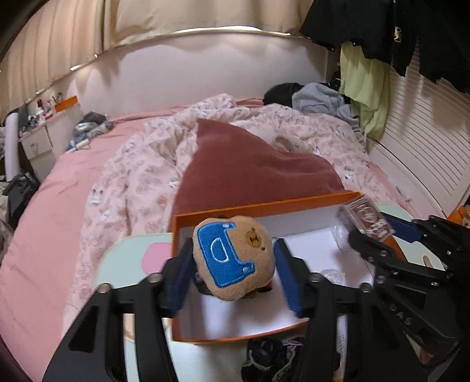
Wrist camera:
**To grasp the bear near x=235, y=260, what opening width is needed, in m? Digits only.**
0.046

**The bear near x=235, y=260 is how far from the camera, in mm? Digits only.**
94

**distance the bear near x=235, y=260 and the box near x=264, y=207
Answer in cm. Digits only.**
10.9

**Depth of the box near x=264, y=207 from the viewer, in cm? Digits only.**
19.5

